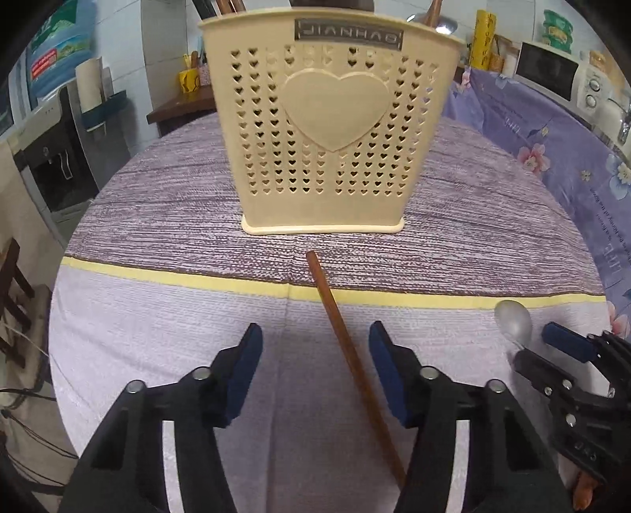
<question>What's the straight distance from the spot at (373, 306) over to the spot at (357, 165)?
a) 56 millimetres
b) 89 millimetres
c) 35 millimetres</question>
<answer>b) 89 millimetres</answer>
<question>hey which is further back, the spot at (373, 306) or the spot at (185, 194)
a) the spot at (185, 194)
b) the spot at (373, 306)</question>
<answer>a) the spot at (185, 194)</answer>
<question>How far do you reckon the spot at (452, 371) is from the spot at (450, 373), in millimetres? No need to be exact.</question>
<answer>2 millimetres</answer>
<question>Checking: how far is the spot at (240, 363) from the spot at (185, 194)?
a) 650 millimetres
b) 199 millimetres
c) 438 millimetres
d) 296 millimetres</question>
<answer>b) 199 millimetres</answer>
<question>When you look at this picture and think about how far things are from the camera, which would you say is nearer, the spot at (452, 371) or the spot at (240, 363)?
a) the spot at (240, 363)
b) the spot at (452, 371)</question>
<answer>a) the spot at (240, 363)</answer>
